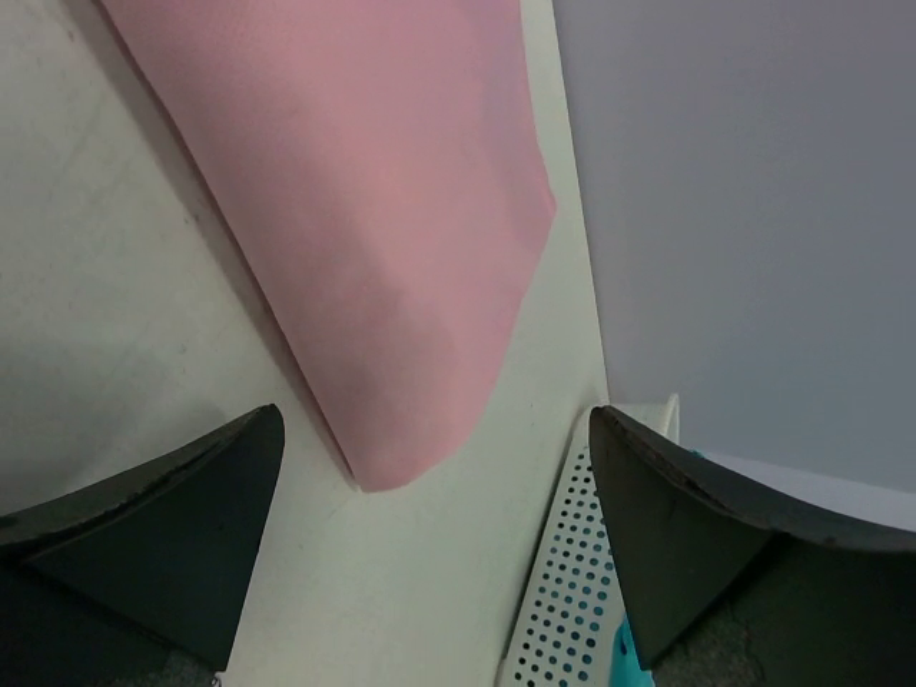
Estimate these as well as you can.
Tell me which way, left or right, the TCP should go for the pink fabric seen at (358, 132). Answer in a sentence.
In the photo, the pink fabric seen at (358, 132) is found to the left of the gripper.
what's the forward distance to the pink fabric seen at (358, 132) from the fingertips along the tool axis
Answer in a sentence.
Along where the gripper points, the separation between its tips and the pink fabric seen at (358, 132) is 6 centimeters.
